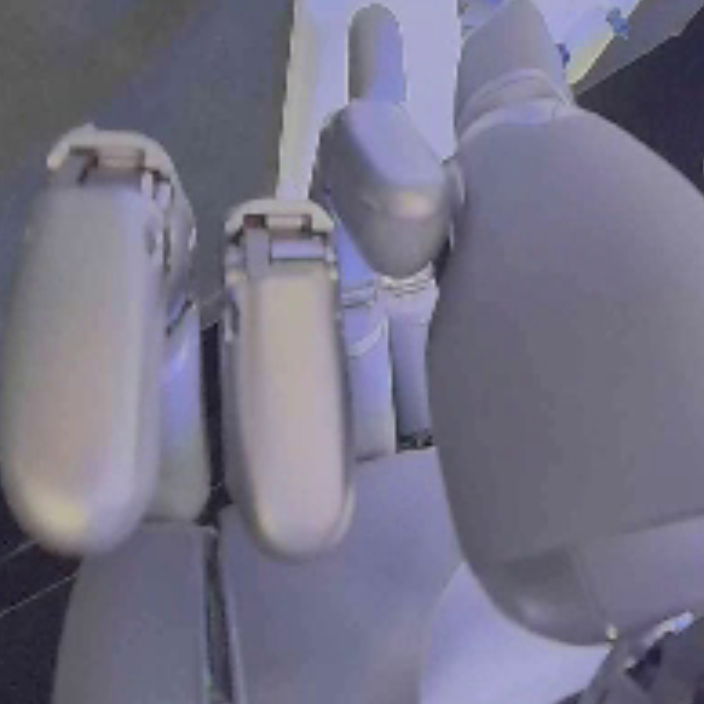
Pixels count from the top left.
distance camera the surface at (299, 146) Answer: 25.2 centimetres.
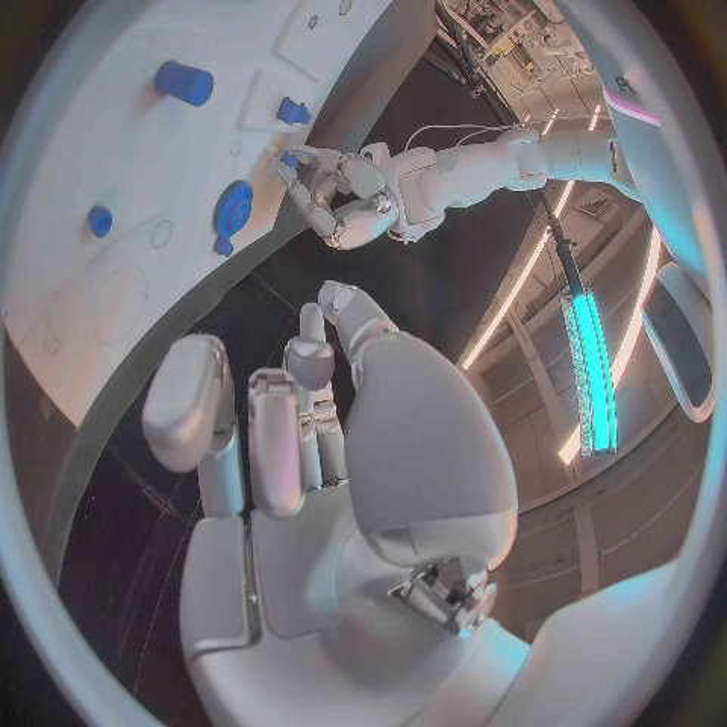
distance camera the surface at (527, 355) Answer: 204.7 centimetres.
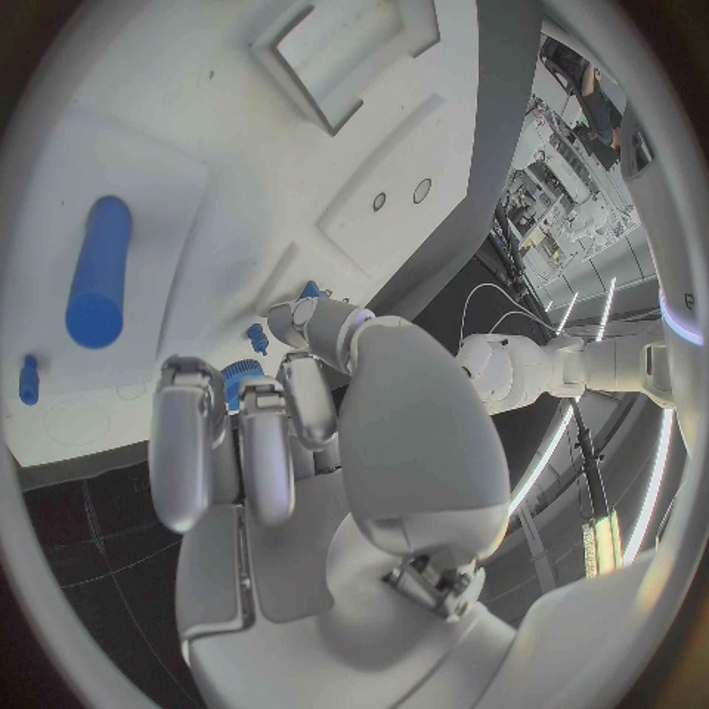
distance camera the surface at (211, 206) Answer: 6.8 centimetres.
